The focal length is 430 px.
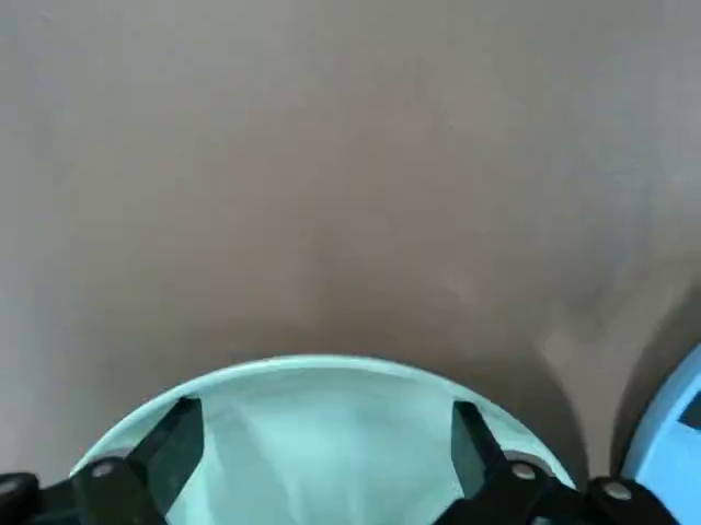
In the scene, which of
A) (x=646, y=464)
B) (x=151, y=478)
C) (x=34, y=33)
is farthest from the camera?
(x=646, y=464)

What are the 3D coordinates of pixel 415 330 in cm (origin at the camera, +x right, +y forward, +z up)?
(2.3, 15.5, -2.3)

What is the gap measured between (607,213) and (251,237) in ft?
0.406

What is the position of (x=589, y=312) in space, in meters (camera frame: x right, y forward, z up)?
(0.088, 0.156, -0.016)

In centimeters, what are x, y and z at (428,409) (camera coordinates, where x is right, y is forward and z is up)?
(2.7, 14.7, -4.9)

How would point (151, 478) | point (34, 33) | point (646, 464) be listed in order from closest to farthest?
point (151, 478) < point (34, 33) < point (646, 464)

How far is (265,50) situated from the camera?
0.431 ft

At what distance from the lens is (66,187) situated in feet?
0.457

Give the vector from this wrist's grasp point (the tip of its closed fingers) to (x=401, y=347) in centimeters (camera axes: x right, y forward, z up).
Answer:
(2.6, 0.1, 2.2)

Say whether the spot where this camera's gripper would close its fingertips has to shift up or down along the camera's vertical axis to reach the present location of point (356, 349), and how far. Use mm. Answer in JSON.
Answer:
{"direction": "up", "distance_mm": 21}

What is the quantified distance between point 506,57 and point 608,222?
0.067m

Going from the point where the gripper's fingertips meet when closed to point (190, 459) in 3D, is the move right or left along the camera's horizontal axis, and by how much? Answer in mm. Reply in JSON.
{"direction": "left", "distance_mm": 42}

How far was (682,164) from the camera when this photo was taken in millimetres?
144

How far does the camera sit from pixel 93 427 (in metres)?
0.161

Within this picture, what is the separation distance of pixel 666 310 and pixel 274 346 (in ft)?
0.478

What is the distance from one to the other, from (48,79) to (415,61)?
0.115 meters

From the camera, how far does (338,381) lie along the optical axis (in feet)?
0.481

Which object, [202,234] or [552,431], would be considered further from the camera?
[552,431]

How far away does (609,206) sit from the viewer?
14.7 centimetres

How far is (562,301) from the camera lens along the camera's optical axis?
0.507ft

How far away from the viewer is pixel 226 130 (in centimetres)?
13.7

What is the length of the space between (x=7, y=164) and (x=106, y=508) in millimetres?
119

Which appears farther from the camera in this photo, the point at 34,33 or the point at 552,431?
the point at 552,431

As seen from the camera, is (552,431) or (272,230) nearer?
(272,230)

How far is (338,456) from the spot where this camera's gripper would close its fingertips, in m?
0.020

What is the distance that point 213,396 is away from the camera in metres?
0.142

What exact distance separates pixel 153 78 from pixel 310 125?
0.167ft
